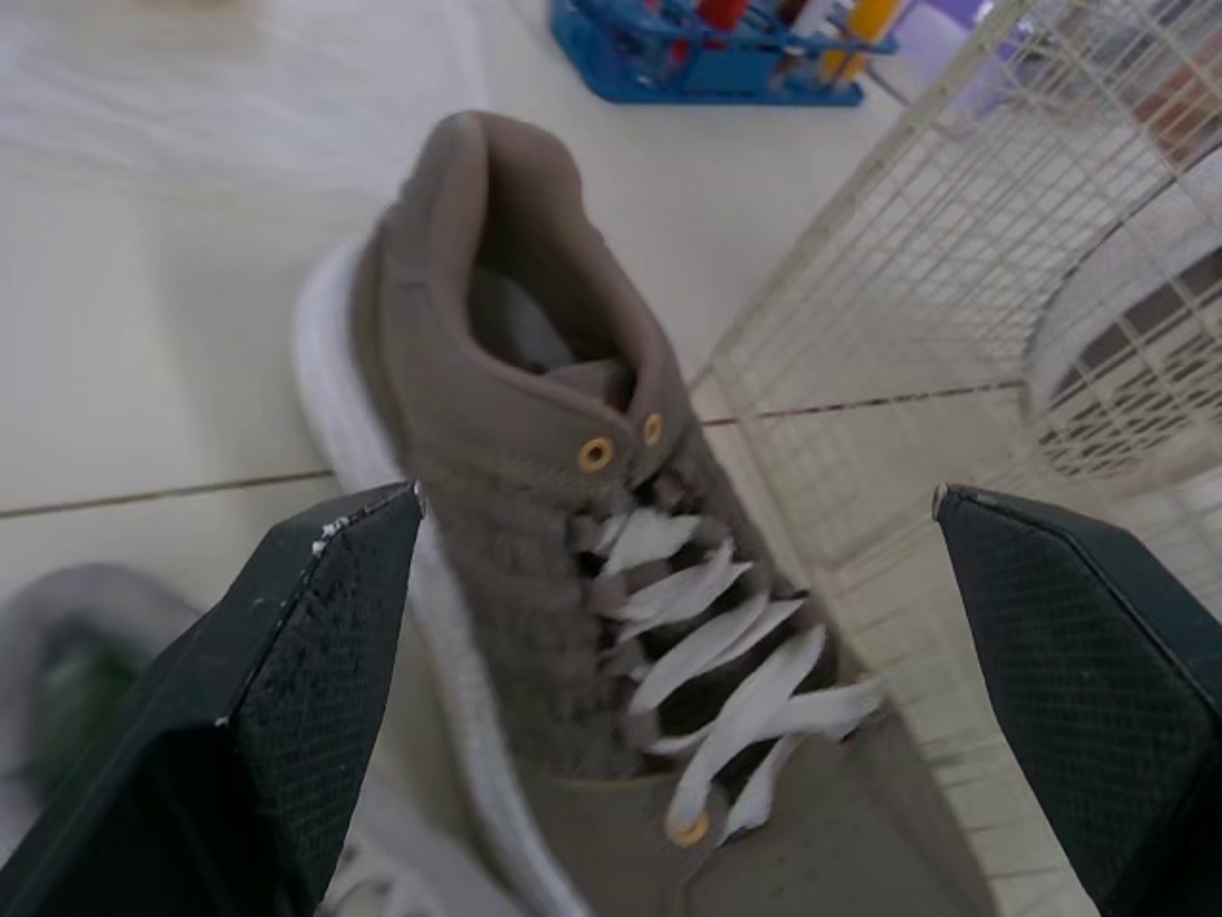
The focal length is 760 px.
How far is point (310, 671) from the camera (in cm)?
6.7
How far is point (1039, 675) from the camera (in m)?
0.078
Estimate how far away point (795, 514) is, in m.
0.298
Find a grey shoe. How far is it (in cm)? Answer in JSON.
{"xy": [701, 759], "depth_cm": 16.7}
